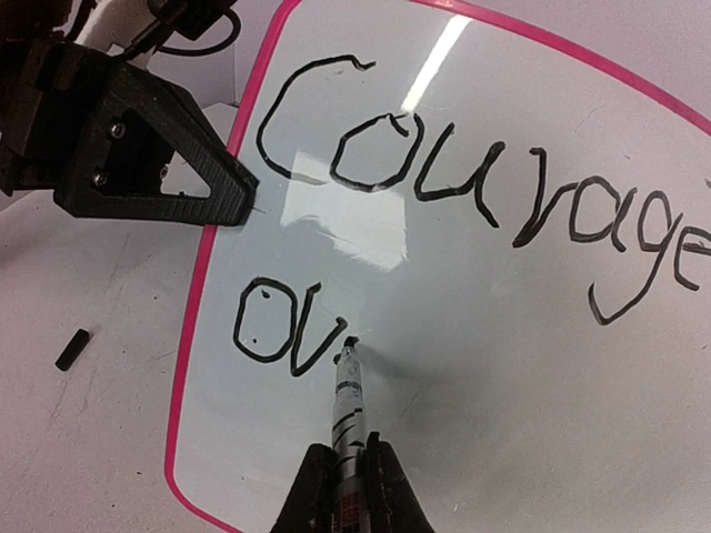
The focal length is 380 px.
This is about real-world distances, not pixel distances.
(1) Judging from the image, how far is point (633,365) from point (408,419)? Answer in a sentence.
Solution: The Euclidean distance from point (633,365) to point (408,419) measures 9.8 cm.
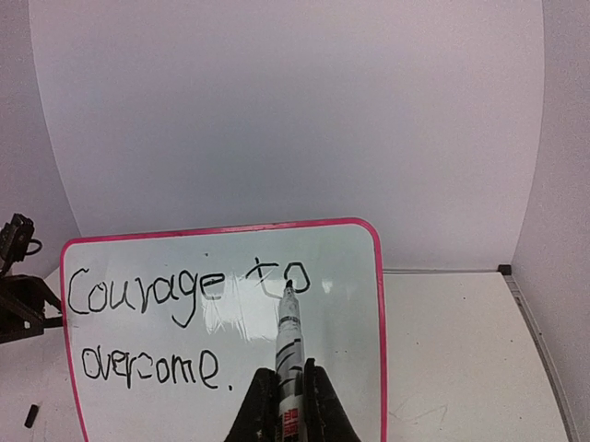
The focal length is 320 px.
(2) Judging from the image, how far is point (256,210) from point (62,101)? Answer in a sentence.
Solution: The Euclidean distance from point (256,210) to point (62,101) measures 59.0 cm.
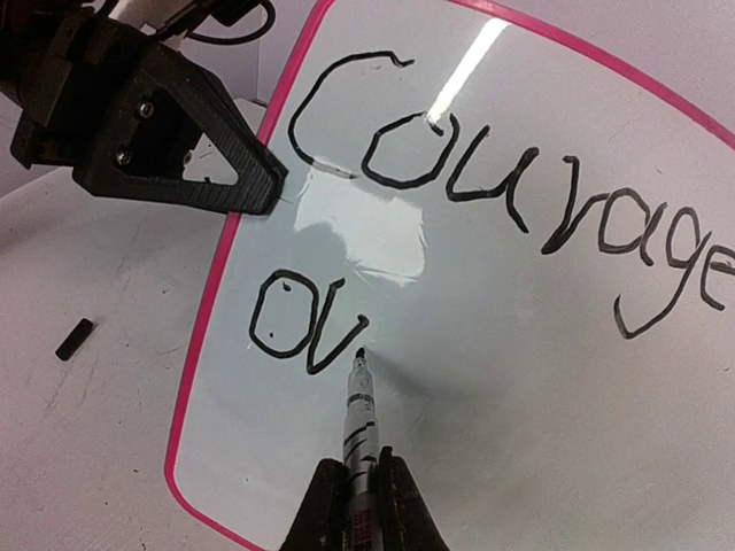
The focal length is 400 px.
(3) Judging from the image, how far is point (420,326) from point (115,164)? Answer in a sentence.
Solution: The Euclidean distance from point (420,326) to point (115,164) measures 13.7 cm.
